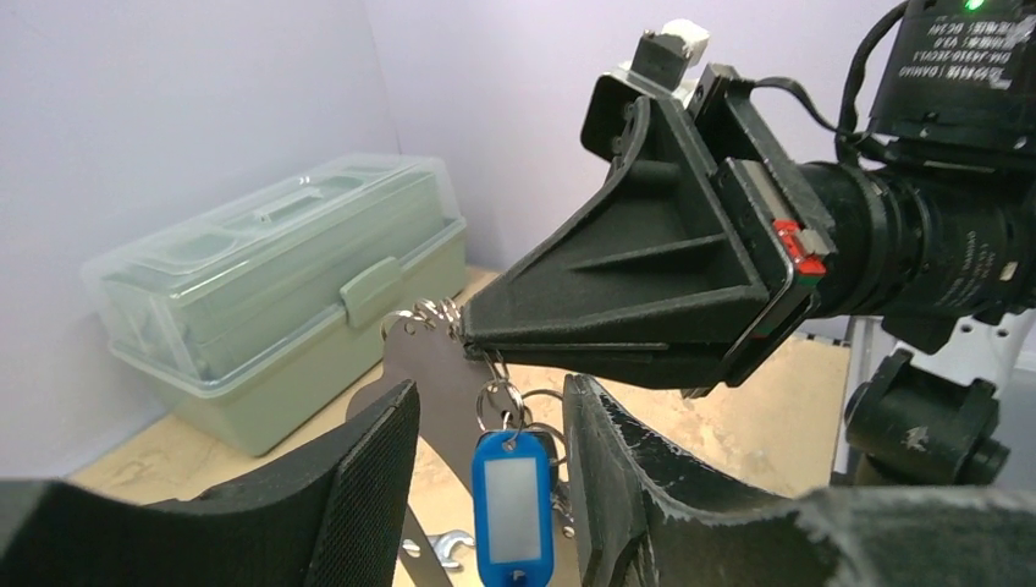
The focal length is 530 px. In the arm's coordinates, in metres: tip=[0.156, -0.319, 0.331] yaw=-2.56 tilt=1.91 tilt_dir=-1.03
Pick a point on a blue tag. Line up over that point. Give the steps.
Blue tag: pixel (512, 464)
Going straight down, the gripper lands at: (497, 384)
Offset right in the image ≈ 0.003 m
Offset up in the image ≈ -0.017 m
Image right, in the arm's axes = (cos(yaw), sin(yaw)) = (cos(-2.56), sin(-2.56)) = (-0.836, -0.549)
Image up, in the arm's axes = (-sin(yaw), cos(yaw)) = (0.549, -0.836)
Move = offset right · image right + offset up · image up = 0.003 · (-0.836, -0.549) + (-0.017) · (0.549, -0.836) = (-0.012, 0.013) m
Goal = tip + move = (0.156, -0.319) + (-0.012, 0.013) = (0.144, -0.306) m
Distance to move = √((-0.012)² + 0.013²) = 0.018 m
Already lined up (within 0.02 m)? 0.018 < 0.02, so yes
